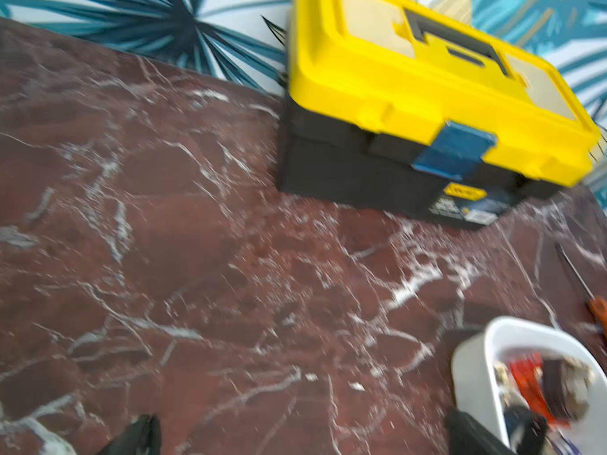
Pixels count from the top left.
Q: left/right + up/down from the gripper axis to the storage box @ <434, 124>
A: 4.9 inches right, then 2.6 inches up
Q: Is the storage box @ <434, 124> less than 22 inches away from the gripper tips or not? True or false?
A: true
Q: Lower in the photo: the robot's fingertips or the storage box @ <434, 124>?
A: the robot's fingertips
